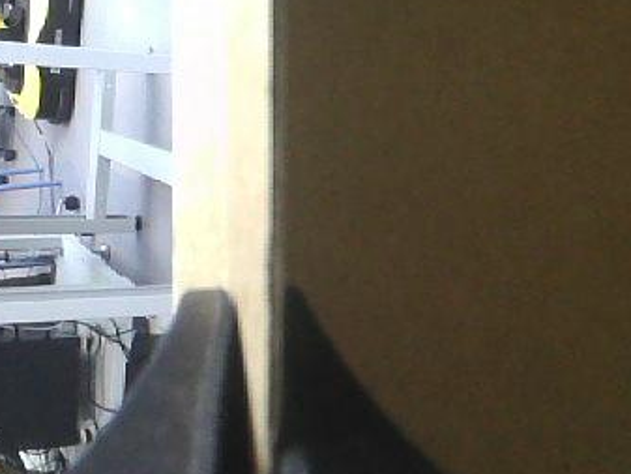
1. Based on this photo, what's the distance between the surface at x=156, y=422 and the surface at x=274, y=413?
11mm
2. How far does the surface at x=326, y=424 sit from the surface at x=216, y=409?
11mm
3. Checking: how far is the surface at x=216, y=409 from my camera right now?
90mm
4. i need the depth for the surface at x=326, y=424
86mm
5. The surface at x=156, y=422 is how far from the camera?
87mm
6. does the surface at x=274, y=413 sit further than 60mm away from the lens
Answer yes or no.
Yes
